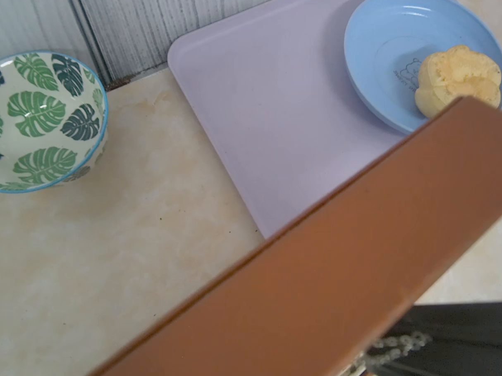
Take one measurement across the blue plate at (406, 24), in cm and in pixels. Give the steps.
Real size: about 18.6 cm
Edges: (349, 76), (491, 32)
Size in pixels = sqrt((491 - 349)^2 + (76 - 32)^2) = 149 px
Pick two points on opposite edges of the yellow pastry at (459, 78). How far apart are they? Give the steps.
Real size: about 9.3 cm
Edges: (418, 85), (501, 72)
Size in pixels = sqrt((501 - 418)^2 + (85 - 72)^2) = 84 px
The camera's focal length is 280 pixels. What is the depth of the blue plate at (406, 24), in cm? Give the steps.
Distance from the camera = focal length * real size / size in pixels = 280 * 18.6 / 149 = 35.0 cm
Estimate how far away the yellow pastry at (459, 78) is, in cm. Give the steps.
Distance from the camera = focal length * real size / size in pixels = 280 * 9.3 / 84 = 31.0 cm
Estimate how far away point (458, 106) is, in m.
0.085
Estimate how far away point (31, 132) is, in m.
0.264
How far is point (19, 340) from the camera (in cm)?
22.6
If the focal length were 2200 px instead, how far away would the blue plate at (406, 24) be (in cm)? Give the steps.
Distance from the camera = focal length * real size / size in pixels = 2200 * 18.6 / 149 = 274.6 cm
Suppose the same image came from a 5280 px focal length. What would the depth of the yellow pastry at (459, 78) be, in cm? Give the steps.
Distance from the camera = focal length * real size / size in pixels = 5280 * 9.3 / 84 = 584.6 cm
